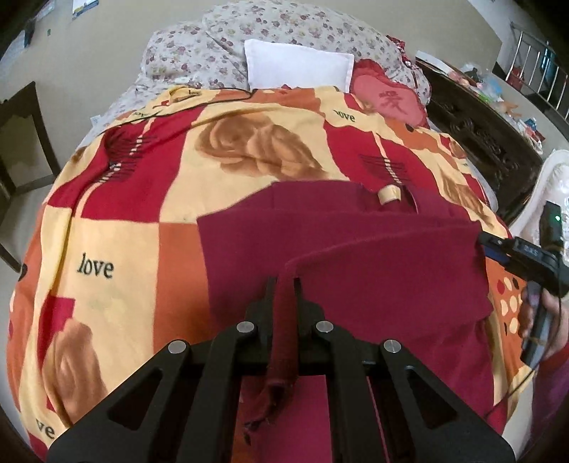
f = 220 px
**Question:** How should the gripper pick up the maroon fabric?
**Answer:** Pinch an edge and lift slowly.

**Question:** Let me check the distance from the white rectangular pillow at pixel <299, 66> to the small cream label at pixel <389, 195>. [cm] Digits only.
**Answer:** 63.3

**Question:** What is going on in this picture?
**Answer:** Black gripper arms are at a piece of maroon fabric spread on a bed with a patterned orange, red and cream cover, with pillows at the far end.

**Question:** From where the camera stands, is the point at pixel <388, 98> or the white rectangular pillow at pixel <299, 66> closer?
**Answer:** white rectangular pillow

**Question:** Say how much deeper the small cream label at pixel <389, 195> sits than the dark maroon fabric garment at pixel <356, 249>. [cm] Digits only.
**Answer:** 7.4

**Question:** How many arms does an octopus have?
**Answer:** Eight arms

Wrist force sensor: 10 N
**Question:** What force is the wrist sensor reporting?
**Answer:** 10 N

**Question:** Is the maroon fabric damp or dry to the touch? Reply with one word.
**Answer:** Unknown

